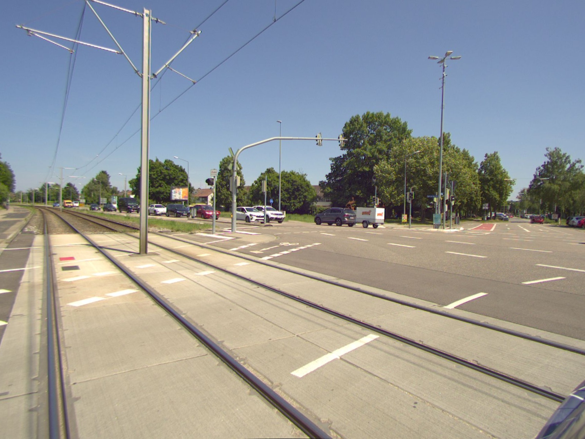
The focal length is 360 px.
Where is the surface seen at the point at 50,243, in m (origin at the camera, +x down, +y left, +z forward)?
(0.88, 9.19, 13.72)

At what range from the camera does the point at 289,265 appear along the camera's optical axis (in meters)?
9.76

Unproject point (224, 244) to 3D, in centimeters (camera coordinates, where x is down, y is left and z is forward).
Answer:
(96, 265, 1418)

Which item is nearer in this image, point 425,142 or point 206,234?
point 206,234

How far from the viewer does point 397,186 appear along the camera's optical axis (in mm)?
49197

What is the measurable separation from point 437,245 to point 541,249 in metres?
3.59

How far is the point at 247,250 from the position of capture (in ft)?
41.3

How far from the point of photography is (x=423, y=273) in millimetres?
8552

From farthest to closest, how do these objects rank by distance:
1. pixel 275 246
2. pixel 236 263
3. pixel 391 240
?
pixel 391 240, pixel 275 246, pixel 236 263

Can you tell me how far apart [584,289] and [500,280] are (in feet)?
4.51

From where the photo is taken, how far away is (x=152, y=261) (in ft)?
32.2

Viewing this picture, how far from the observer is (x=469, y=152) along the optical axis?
244ft

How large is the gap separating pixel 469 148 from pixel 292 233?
2666 inches

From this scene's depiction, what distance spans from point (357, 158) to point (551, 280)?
2396 inches

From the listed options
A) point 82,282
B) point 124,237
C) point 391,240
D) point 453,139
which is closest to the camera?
point 82,282

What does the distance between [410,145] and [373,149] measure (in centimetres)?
1581

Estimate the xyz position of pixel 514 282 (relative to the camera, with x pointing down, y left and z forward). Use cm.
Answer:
(124, -457, 752)

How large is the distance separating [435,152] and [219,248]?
4121 cm

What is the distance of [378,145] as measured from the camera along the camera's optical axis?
67.3 metres

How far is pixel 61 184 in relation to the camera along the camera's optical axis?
195 ft

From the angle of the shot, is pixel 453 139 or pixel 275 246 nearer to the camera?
pixel 275 246

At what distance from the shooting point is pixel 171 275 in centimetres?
795

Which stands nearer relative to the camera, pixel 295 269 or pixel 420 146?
pixel 295 269
